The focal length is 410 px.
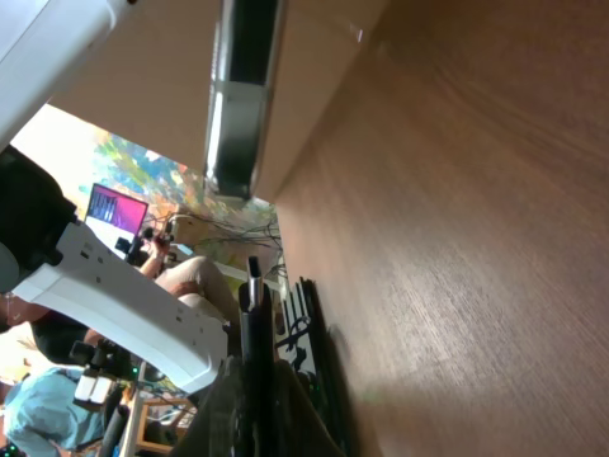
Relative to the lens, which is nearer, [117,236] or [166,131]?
[166,131]

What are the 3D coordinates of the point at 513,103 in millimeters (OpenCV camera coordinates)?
(201, -121, 417)

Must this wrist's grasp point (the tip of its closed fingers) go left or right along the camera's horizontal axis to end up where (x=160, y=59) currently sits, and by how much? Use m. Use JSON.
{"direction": "left", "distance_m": 0.266}

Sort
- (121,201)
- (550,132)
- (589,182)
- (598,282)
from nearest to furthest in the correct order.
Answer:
(598,282) < (589,182) < (550,132) < (121,201)

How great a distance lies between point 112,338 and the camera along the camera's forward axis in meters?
0.36

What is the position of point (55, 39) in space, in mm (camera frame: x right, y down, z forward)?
(-139, -105, 215)

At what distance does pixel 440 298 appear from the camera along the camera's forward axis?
16.03 inches

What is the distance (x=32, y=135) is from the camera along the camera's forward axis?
2331mm

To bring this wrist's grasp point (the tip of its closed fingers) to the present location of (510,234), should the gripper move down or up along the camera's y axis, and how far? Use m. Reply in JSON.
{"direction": "up", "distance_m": 0.030}

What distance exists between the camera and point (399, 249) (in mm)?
492

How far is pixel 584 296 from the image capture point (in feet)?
0.97

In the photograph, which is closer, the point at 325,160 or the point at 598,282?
the point at 598,282

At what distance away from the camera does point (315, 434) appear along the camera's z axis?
0.06 meters

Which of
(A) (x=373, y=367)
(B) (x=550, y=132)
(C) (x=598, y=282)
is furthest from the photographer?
(A) (x=373, y=367)

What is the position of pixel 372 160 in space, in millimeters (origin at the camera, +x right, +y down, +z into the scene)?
(99, -101, 623)

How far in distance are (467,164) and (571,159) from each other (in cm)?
10.9

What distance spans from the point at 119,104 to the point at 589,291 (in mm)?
803

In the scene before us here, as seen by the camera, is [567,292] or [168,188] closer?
[567,292]

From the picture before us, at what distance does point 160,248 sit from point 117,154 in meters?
0.72

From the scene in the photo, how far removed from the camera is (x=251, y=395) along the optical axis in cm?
7.4

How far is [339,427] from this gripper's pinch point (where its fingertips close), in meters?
0.41

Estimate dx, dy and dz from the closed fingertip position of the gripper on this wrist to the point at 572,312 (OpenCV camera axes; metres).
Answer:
(0.192, 0.023, 0.204)

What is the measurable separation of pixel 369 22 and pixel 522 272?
0.63 m

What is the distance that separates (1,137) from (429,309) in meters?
0.38

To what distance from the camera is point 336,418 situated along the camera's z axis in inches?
18.22

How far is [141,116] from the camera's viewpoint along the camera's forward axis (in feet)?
2.66

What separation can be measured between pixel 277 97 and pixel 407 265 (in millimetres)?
528
